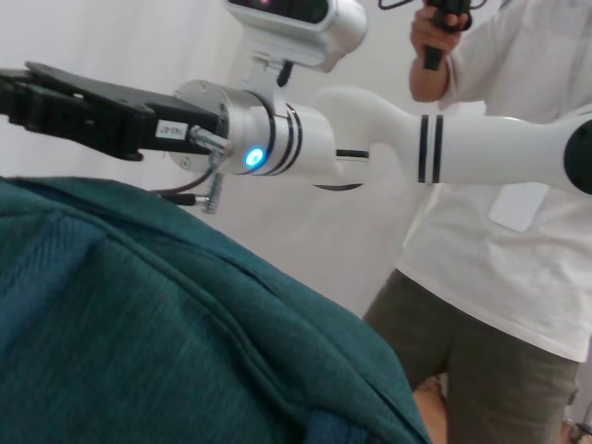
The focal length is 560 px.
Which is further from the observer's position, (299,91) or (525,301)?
(299,91)

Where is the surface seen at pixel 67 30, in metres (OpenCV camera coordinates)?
(-0.282, -0.248, 0.722)

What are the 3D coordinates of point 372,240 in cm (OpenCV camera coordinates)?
(26.1, 4.8, 179.0)

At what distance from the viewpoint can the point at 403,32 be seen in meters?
1.635

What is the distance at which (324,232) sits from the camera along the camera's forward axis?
1.765m

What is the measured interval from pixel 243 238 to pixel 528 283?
3.323ft

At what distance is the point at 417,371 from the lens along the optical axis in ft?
3.414

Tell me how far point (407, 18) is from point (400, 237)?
0.656 metres

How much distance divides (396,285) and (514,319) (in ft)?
0.794

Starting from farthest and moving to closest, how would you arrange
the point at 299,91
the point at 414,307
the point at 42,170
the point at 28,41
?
1. the point at 299,91
2. the point at 414,307
3. the point at 42,170
4. the point at 28,41

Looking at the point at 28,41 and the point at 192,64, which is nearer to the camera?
the point at 28,41

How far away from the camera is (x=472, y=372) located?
3.120ft

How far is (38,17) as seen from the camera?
652 millimetres

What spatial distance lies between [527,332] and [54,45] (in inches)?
30.66

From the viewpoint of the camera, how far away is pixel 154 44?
1.019 meters

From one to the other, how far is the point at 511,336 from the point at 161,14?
2.611 ft

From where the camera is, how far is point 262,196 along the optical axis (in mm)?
1714

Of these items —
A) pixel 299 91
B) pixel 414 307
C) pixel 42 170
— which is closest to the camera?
pixel 42 170

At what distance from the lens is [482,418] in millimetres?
934

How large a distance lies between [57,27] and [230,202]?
3.381 feet

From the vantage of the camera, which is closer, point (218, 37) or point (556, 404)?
point (556, 404)

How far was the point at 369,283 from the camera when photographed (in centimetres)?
182.8

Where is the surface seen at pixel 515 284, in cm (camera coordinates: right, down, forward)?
(34.6, 9.1, 87.2)
